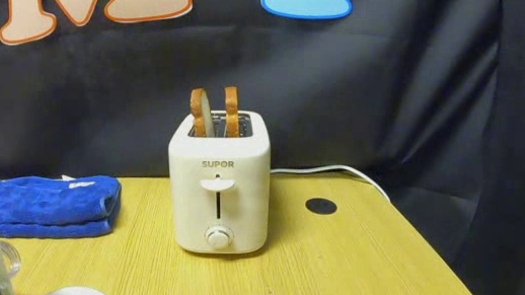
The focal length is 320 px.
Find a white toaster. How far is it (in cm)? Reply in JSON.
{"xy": [216, 163], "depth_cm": 36.9}
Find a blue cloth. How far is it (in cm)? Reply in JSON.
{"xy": [45, 209], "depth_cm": 49.3}
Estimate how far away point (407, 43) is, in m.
0.493
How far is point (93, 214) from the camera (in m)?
0.476
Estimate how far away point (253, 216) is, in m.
0.403
